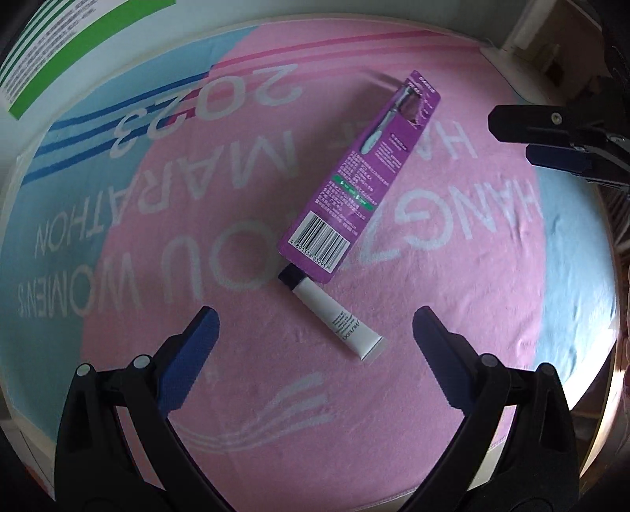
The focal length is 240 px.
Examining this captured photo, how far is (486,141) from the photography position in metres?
0.195

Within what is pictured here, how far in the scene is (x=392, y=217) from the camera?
0.548ft

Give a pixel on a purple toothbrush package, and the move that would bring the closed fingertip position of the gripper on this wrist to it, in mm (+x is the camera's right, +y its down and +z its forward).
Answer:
(362, 177), offset (32, -82, 30)

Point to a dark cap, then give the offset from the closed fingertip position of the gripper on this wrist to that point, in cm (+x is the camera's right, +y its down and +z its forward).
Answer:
(292, 276), offset (-1.4, -1.7, 1.2)

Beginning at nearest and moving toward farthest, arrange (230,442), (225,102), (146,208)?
(230,442) → (146,208) → (225,102)

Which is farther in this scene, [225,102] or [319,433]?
[225,102]

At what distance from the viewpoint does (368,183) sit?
16.3cm

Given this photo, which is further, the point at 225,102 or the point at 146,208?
the point at 225,102

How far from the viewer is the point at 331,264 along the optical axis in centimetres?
15.4

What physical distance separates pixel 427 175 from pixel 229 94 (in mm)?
201

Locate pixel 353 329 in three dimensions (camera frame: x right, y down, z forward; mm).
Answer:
(22, 50, 139)

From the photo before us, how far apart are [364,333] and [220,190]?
0.467 ft

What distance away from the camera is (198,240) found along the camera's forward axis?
0.520 ft

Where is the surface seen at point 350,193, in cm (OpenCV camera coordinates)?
(2.3, -3.5, 15.7)

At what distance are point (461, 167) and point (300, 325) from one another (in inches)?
7.42

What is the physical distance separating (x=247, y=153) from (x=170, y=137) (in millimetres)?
87

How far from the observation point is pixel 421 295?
0.503ft

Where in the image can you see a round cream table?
[26, 159]

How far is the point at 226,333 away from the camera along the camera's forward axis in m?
0.144

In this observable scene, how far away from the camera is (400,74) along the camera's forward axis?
0.214 m
